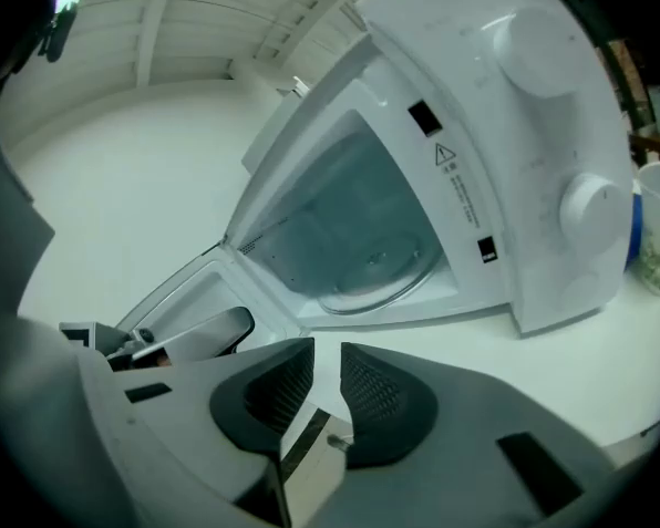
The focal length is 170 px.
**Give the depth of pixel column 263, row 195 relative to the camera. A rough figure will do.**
17 centimetres.

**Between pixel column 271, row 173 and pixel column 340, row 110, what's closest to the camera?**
Pixel column 340, row 110.

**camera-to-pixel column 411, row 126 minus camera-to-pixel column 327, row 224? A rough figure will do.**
-38 centimetres.

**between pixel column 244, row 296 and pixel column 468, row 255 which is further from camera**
Pixel column 244, row 296.

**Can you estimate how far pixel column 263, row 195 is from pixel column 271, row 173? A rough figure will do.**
3 centimetres.

